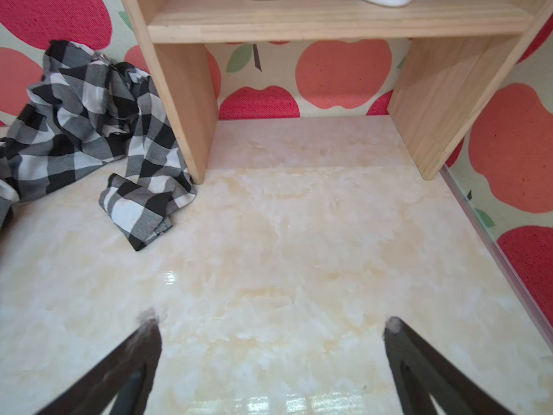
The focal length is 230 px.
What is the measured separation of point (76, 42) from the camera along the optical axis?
41.9 centimetres

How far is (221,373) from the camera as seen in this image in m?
0.246

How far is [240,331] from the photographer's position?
269mm

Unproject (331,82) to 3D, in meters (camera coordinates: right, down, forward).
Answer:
(0.116, -0.248, 0.497)

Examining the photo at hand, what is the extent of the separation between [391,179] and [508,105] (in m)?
0.190

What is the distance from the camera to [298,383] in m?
0.244

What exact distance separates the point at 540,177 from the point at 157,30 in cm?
51.4

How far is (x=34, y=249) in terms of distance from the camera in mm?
321

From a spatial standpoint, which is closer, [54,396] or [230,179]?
[54,396]

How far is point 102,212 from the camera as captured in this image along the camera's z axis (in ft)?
1.188

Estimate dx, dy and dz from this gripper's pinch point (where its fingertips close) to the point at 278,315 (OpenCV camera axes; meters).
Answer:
(0.005, 0.072, 0.186)

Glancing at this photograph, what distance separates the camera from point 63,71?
0.359 meters

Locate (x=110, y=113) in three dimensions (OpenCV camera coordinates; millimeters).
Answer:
(-301, -157, 405)

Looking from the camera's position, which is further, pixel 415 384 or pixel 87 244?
pixel 87 244

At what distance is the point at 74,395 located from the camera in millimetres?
61

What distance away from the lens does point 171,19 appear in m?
0.240

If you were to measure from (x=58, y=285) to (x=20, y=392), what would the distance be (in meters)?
0.105

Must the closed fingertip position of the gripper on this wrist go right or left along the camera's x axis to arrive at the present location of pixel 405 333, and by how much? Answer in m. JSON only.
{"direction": "right", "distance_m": 0.051}

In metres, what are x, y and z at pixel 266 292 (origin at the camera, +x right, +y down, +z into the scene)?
(-0.014, 0.101, 0.298)

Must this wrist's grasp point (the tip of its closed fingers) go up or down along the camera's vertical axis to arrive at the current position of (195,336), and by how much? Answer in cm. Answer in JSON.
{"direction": "down", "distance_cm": 8.8}

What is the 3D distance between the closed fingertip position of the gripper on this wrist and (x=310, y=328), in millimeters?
202

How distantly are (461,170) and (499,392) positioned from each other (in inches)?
13.36

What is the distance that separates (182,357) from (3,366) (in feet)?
0.626

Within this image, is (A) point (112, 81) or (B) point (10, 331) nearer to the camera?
(B) point (10, 331)

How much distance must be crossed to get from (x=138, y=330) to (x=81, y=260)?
31.8 cm

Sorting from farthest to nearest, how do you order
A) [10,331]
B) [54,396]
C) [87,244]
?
1. [87,244]
2. [10,331]
3. [54,396]

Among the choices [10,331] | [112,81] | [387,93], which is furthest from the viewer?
[387,93]
